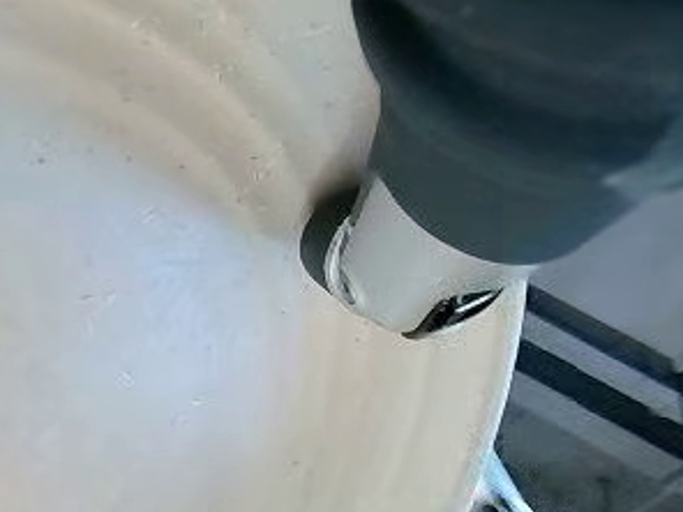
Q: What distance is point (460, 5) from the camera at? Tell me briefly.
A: Point (460, 5) sits about 67 mm away.
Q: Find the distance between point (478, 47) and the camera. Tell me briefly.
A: Close to 71 mm.
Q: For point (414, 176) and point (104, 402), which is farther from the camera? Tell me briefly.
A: That would be point (104, 402).
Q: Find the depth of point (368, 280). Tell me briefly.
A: Roughly 115 mm.
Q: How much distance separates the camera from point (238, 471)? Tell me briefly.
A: Roughly 158 mm.
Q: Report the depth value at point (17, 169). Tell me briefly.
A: Depth: 117 mm.
